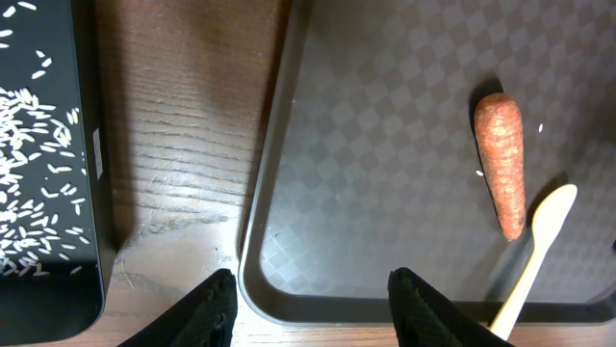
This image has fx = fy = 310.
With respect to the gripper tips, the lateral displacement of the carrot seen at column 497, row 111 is 11.3cm to the right.
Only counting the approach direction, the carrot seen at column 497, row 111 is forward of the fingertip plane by 11.4cm.
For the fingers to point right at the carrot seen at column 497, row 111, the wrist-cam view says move up.
